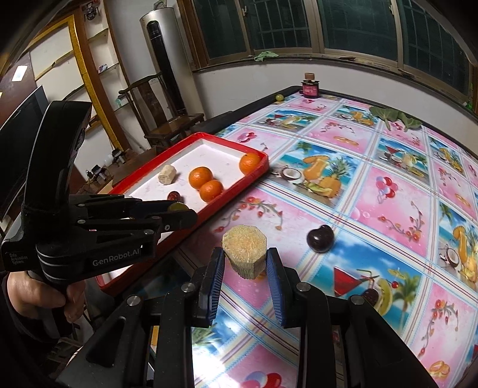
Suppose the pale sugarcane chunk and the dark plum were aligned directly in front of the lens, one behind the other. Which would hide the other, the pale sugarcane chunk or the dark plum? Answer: the pale sugarcane chunk
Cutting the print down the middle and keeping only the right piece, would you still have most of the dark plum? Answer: yes
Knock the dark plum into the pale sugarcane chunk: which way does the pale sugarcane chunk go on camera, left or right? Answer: left
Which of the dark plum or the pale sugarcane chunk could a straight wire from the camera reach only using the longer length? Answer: the dark plum
